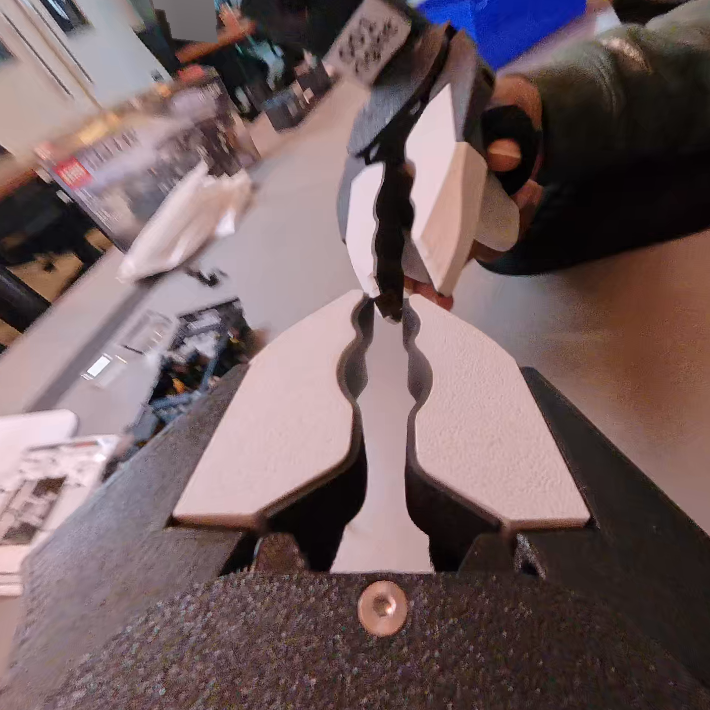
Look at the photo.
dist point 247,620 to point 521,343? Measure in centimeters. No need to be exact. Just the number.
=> 23
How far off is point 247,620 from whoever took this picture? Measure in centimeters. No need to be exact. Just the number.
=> 5
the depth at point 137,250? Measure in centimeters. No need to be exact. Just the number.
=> 50
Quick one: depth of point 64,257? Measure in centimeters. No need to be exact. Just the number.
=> 244
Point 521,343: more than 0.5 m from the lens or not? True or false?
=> False
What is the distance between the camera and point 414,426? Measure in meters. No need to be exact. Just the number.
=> 0.08
